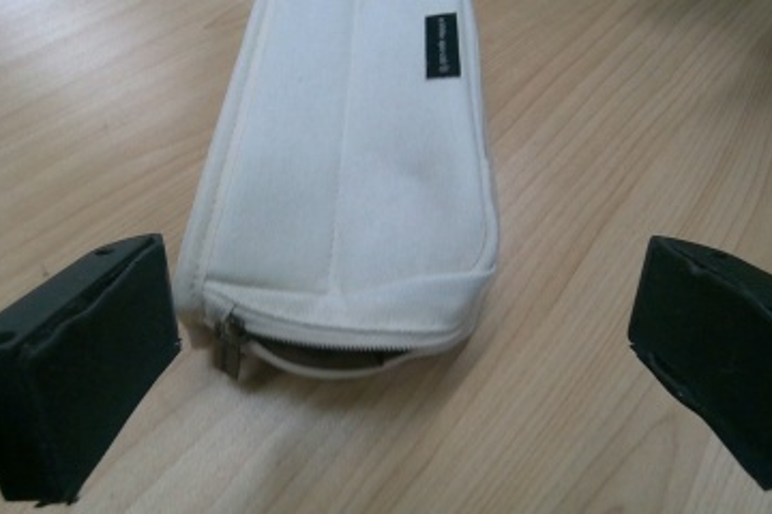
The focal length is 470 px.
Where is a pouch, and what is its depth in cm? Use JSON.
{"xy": [348, 183], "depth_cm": 18.3}
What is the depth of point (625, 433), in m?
0.161
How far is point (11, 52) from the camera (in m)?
0.241
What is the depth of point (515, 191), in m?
0.211
